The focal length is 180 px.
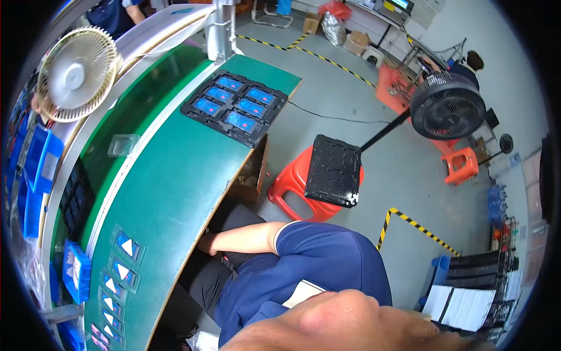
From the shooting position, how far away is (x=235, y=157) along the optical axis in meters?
0.451

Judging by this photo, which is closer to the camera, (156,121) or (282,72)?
(156,121)

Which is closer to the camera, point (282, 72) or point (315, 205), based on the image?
point (282, 72)

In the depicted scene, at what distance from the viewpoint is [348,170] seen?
2.370ft

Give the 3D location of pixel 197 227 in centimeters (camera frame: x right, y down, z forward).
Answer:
(-19.6, 11.9, 39.1)

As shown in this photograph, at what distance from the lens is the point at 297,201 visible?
1133 millimetres

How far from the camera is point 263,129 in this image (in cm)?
48.2

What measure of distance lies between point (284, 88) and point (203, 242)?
22.80 inches

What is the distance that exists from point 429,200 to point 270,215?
1.622 metres

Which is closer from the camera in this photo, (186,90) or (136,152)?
(136,152)

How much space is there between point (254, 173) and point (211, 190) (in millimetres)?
578

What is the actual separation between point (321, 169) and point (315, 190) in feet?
0.303

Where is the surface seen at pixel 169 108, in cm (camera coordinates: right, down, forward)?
(-34.2, -22.0, 45.8)

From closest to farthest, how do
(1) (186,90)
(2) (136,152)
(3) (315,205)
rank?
(2) (136,152) → (1) (186,90) → (3) (315,205)

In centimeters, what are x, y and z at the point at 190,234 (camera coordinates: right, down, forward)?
(-21.4, 13.5, 38.4)

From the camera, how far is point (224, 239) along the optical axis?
1.573 feet

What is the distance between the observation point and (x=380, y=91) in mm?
1703

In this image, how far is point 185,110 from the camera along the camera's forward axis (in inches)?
17.92

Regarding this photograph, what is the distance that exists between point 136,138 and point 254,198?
2.410 feet

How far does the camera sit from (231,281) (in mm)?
408

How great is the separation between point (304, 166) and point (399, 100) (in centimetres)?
192.7

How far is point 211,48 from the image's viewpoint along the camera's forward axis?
0.490 metres

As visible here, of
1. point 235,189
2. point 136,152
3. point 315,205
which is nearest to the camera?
point 136,152
